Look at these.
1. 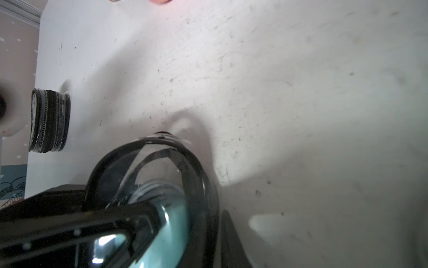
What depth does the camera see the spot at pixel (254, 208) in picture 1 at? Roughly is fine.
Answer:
4 inches
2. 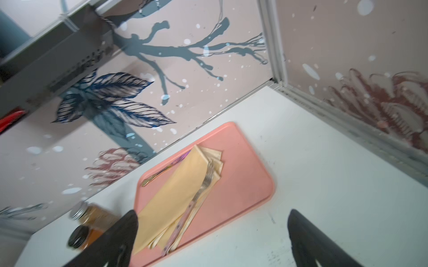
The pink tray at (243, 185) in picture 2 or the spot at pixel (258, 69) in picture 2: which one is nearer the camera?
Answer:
The pink tray at (243, 185) in picture 2
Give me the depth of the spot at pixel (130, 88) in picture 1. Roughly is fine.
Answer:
7 inches
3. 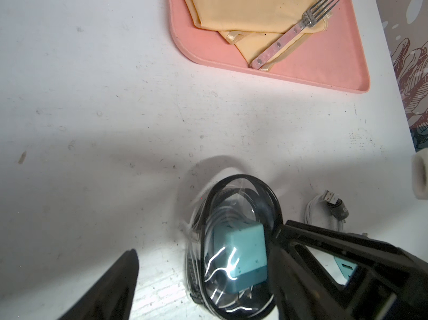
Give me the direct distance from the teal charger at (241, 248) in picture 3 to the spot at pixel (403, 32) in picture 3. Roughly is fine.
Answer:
28 inches
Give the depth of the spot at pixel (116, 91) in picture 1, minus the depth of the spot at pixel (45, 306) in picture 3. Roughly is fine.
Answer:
3 inches
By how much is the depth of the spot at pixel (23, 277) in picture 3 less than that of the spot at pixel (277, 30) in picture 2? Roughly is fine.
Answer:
14 inches
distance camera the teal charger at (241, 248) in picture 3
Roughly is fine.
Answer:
6 inches
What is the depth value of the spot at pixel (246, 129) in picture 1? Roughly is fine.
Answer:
4 inches
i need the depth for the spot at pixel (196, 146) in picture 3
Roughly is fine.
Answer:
7 inches
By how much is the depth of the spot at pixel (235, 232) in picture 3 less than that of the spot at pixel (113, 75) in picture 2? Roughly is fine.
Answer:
12 inches
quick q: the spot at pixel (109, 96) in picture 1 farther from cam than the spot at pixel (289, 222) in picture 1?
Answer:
Yes
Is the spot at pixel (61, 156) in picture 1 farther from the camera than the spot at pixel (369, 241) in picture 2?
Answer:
Yes
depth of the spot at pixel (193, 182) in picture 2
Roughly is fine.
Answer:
16 inches
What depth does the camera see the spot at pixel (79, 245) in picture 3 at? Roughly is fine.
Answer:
5 inches
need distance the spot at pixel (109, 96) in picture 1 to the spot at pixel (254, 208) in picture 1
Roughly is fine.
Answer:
8 inches
